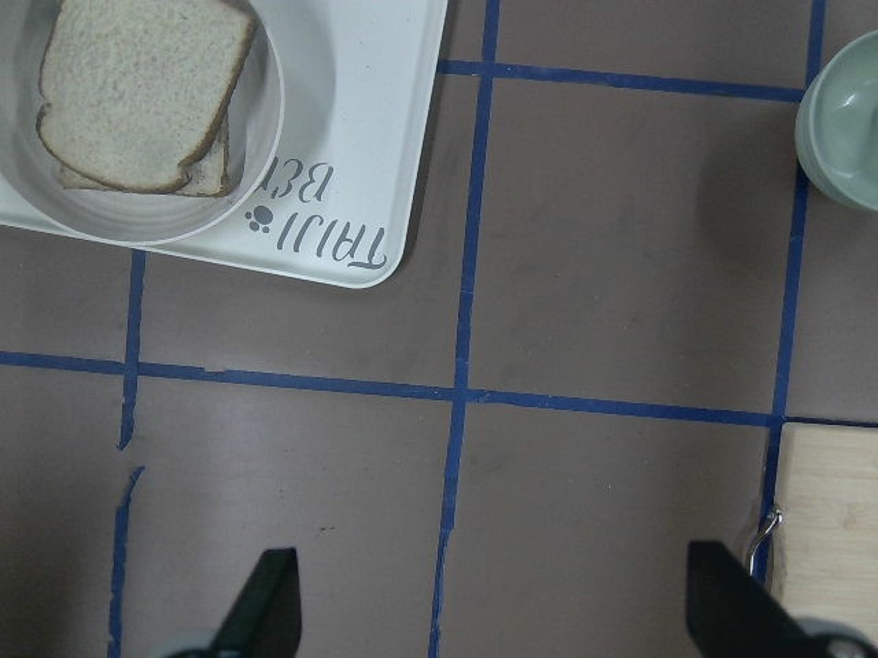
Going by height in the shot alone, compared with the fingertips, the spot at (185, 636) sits lower.
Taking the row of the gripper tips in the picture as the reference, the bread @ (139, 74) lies above it.
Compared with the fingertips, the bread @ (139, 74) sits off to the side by 21.0 centimeters left.
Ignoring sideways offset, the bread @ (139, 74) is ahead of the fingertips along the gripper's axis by 27.6 centimeters.
